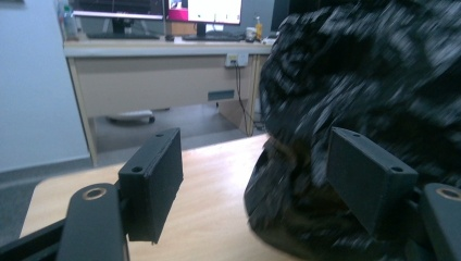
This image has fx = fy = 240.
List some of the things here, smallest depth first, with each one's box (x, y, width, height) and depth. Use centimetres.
1. office desk: [22, 135, 275, 126]; 38.6 cm
2. clear plastic bottle: [63, 5, 15, 35]; 121.3 cm
3. office desk: [64, 38, 207, 126]; 134.7 cm
4. white power socket: [225, 53, 24, 14]; 162.1 cm
5. white mug: [246, 27, 10, 14]; 196.3 cm
6. yellow bottle: [256, 16, 6, 25]; 219.4 cm

